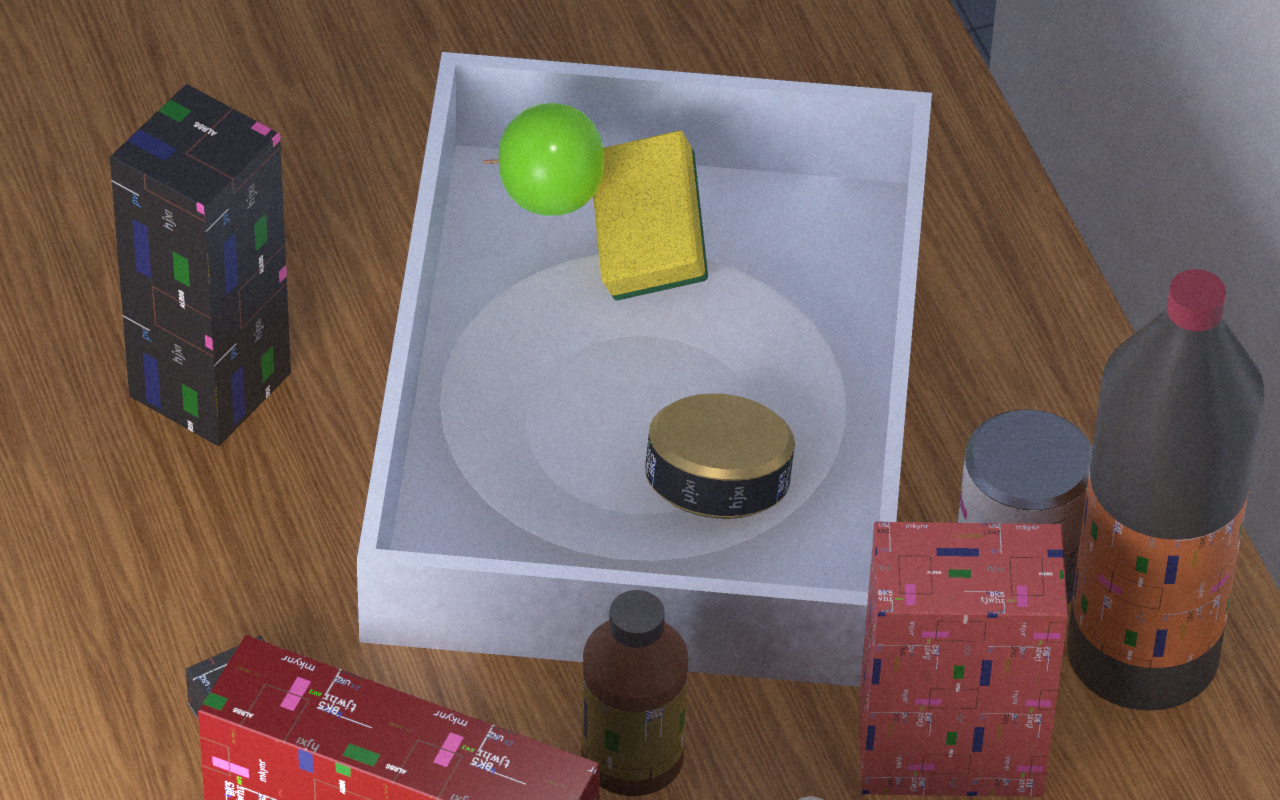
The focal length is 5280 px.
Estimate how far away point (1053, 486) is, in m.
2.970
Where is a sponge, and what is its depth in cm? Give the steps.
Position in the image: (649, 217)
Endpoints: (639, 139), (656, 291)
Apparent size = sqrt((656 - 639)^2 + (291 - 139)^2) = 153 px
True size: about 9.6 cm
Distance from the camera = focal length * true size / apparent size = 5280 * 9.6 / 153 = 331.3 cm
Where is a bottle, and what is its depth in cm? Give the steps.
Position in the image: (635, 697)
Endpoints: (582, 691), (686, 694)
Apparent size = sqrt((686 - 582)^2 + (694 - 691)^2) = 104 px
True size: about 5.7 cm
Distance from the camera = focal length * true size / apparent size = 5280 * 5.7 / 104 = 289.4 cm
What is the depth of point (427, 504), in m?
3.090
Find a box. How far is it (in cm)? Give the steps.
Position in the image: (202, 263)
Endpoints: (119, 269), (285, 261)
Apparent size = sqrt((285 - 119)^2 + (269 - 261)^2) = 166 px
True size: about 9.7 cm
Distance from the camera = focal length * true size / apparent size = 5280 * 9.7 / 166 = 308.5 cm
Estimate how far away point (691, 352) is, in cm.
316.5
